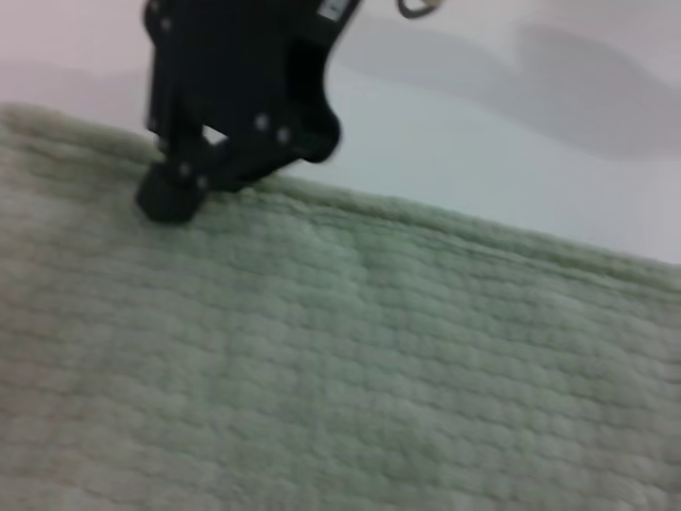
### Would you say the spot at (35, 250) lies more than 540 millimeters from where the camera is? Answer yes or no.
No.

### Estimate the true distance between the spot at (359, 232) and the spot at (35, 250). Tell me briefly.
The distance is about 123 millimeters.

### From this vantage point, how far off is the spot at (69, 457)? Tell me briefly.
189 millimeters.

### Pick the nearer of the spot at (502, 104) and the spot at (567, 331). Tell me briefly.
The spot at (567, 331), by the look of it.

